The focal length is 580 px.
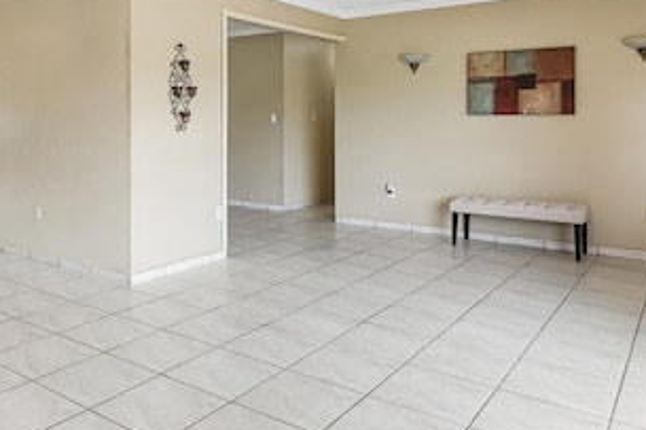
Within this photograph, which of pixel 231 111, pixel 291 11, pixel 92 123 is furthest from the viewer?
pixel 231 111

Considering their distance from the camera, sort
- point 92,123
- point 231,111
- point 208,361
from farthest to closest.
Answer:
point 231,111
point 92,123
point 208,361

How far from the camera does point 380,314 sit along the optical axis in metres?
4.02

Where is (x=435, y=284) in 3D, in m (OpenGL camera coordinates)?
(0.82, -0.50, -4.76)

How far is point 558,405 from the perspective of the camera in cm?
294

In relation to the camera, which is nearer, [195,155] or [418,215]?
[195,155]

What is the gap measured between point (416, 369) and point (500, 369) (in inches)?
17.1

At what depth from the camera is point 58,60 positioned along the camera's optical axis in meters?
4.60

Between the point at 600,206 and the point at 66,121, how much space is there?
4.96m

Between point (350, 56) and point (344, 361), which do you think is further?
point (350, 56)

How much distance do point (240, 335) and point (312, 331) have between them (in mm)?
442

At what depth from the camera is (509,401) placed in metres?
2.94

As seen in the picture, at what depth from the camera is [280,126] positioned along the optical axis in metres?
8.04

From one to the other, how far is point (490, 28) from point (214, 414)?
500 centimetres

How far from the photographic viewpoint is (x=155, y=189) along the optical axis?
178 inches

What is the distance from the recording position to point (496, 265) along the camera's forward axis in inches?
213

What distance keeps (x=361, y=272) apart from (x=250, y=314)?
4.64 feet

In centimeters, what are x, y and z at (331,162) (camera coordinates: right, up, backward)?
(8, 87, -909)

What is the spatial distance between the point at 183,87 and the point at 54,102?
118cm

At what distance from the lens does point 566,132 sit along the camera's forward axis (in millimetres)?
5954

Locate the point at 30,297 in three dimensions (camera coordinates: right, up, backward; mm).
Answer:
(-2118, -592, -4010)

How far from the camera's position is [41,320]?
3.57 metres

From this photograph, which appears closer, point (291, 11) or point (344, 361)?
point (344, 361)
